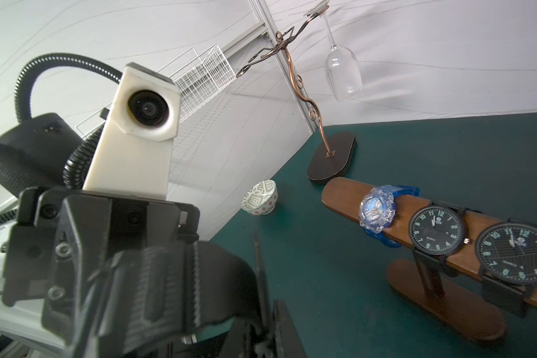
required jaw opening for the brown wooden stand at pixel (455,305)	47 millimetres
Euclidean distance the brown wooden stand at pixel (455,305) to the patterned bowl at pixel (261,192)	473 millimetres
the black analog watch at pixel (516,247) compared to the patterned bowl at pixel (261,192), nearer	the black analog watch
